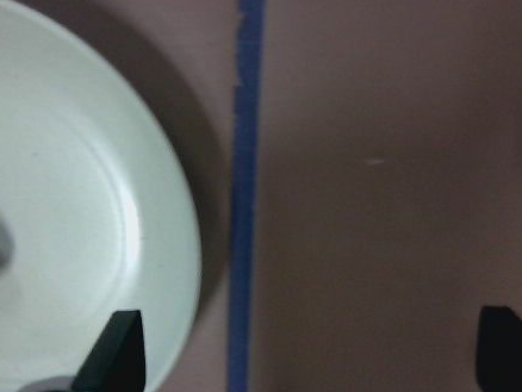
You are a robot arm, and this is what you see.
The alignment correction needed for the plate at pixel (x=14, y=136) in the gripper frame is 12cm to the left and 5cm up.
The gripper's remaining advance to be level with the plate is 7cm.
